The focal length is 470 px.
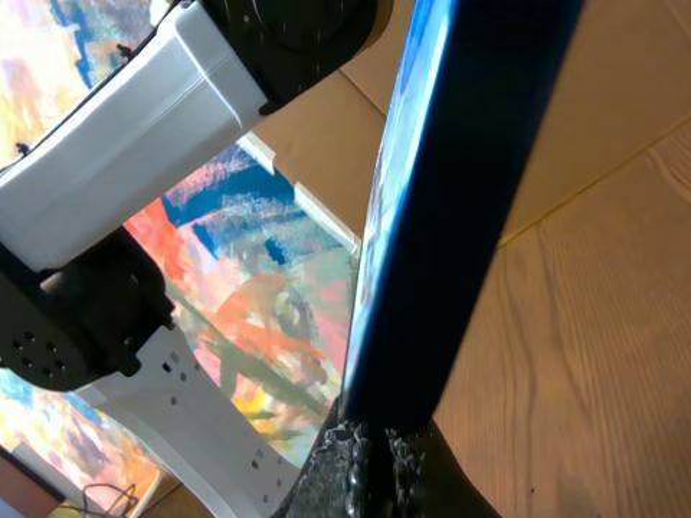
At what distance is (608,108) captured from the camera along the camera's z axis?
2.212 ft

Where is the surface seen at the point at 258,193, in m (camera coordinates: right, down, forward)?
(-0.172, -0.130, 0.935)

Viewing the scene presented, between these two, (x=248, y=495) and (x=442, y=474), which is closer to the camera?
(x=442, y=474)

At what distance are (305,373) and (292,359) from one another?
0.049 meters

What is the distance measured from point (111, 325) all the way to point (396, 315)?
0.284 m

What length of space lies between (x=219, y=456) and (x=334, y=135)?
1.978ft

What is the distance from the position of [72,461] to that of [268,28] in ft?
5.591

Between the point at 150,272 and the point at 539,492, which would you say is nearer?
the point at 150,272

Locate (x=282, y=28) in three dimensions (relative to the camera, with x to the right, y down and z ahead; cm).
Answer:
(-2.5, -9.3, 18.8)

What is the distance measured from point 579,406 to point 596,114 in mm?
457

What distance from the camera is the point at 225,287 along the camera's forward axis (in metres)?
1.074

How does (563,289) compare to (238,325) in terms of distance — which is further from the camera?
(238,325)

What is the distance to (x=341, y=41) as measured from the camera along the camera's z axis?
0.606 feet

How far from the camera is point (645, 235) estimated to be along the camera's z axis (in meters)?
0.548

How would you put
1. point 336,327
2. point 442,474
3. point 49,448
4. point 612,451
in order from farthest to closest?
point 49,448 → point 336,327 → point 612,451 → point 442,474

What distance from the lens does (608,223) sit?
2.042 feet

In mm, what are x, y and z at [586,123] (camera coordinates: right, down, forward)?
(367, -207, 692)

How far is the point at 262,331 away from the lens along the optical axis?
1.110m

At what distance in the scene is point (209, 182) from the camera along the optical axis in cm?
94.7

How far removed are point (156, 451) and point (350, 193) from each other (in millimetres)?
626

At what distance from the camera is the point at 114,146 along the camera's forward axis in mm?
232

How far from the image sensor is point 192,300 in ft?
3.659

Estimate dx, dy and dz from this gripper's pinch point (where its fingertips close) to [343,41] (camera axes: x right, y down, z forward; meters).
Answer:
(-0.004, -0.121, 0.090)

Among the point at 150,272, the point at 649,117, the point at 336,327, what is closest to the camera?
the point at 150,272

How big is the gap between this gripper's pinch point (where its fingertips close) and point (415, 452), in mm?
29

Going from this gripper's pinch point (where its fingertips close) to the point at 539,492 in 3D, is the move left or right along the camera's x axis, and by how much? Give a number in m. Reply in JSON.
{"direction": "right", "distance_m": 0.172}

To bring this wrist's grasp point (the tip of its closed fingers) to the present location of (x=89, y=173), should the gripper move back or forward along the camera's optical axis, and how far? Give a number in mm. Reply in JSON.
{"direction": "forward", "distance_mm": 145}
